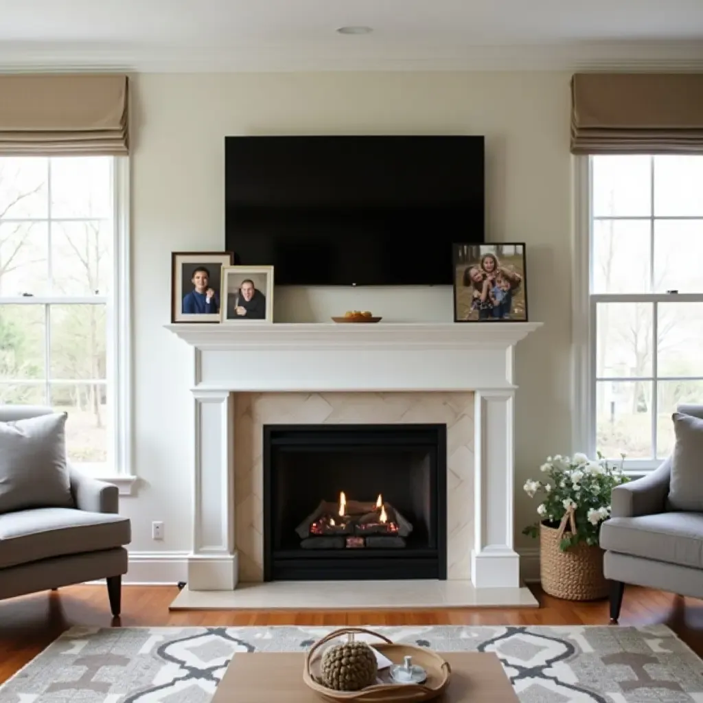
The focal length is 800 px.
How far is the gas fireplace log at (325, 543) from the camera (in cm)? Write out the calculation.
Opposite edges: (300, 542), (345, 542)
Physical size ≈ 22.6 cm
Size in the image = 345 - 300 = 45 px
Depth = focal length · physical size / size in the image = 800 · 22.6 / 45 = 401.8 cm
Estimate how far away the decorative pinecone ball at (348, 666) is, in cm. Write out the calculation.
Opposite edges: (320, 666), (377, 666)
Physical size ≈ 14.4 cm
Size in the image = 377 - 320 = 57 px
Depth = focal length · physical size / size in the image = 800 · 14.4 / 57 = 202.1 cm
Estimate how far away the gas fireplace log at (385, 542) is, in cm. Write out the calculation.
Opposite edges: (365, 542), (405, 542)
Physical size ≈ 20.3 cm
Size in the image = 405 - 365 = 40 px
Depth = focal length · physical size / size in the image = 800 · 20.3 / 40 = 406.0 cm
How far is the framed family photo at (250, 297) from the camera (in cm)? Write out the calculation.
Opposite edges: (247, 265), (247, 321)
Physical size ≈ 27.0 cm
Size in the image = 321 - 265 = 56 px
Depth = focal length · physical size / size in the image = 800 · 27.0 / 56 = 385.7 cm
